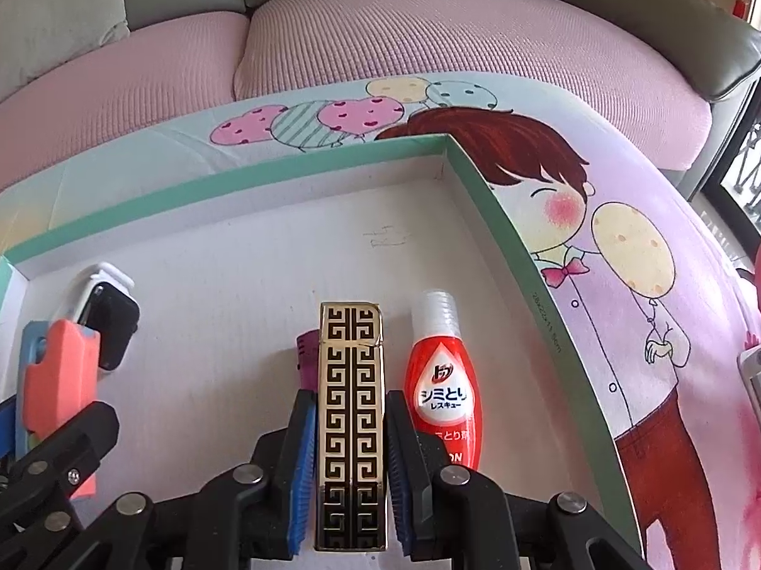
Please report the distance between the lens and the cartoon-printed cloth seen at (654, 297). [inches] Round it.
6
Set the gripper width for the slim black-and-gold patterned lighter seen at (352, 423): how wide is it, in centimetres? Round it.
2
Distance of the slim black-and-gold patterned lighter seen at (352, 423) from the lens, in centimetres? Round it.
10
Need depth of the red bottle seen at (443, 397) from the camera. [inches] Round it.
5
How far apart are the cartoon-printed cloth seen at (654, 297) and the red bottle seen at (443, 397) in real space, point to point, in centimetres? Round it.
13
